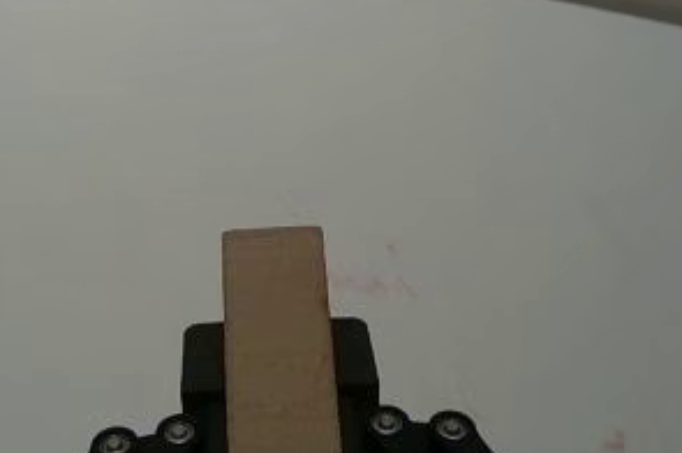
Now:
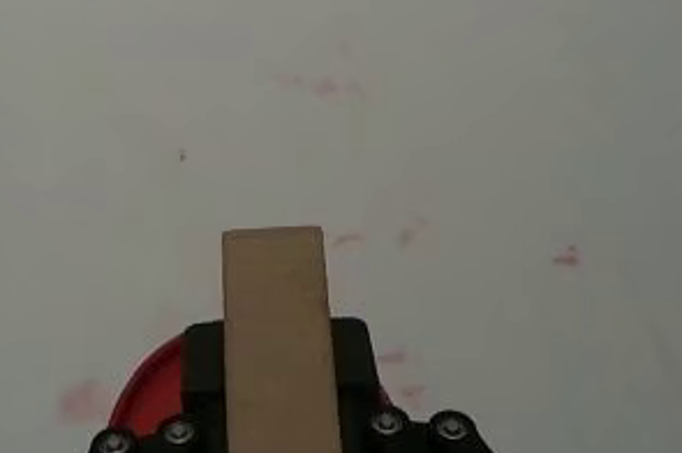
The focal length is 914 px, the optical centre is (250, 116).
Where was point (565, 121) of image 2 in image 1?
[601, 305]
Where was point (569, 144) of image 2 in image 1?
[607, 328]
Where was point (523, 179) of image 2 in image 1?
[565, 365]
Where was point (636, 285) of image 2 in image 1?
out of view
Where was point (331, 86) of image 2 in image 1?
[378, 282]
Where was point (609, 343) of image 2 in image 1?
out of view
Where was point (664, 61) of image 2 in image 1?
out of view
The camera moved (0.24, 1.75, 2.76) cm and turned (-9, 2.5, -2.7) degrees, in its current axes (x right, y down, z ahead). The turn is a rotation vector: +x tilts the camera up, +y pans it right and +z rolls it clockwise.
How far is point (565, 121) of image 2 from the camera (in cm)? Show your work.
Match in image 1: (601, 305)
Lens distortion: small
With the camera's turn undone = (601, 305) rotated by (9, -2.5, 2.7) degrees = (544, 172)
Parallax in y = 172 - 121 = 51 px
Pixels from centre = 172 - 116 = 56 px
Depth = (focal length * move down - pixels from centre * move ahead) / parallax = (914 * 1.75 - 56 * 2.76) / 51 = (1599.5 - 154.56) / 51 = 1444.94 / 51 = 28.3 cm
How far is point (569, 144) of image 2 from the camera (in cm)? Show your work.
Match in image 1: (607, 328)
Lens distortion: small
With the camera's turn undone = (607, 328) rotated by (9, -2.5, 2.7) degrees = (547, 194)
Parallax in y = 194 - 144 = 50 px
Pixels from centre = 194 - 116 = 78 px
Depth = (focal length * move down - pixels from centre * move ahead) / parallax = (914 * 1.75 - 78 * 2.76) / 50 = (1599.5 - 215.28) / 50 = 1384.22 / 50 = 27.7 cm
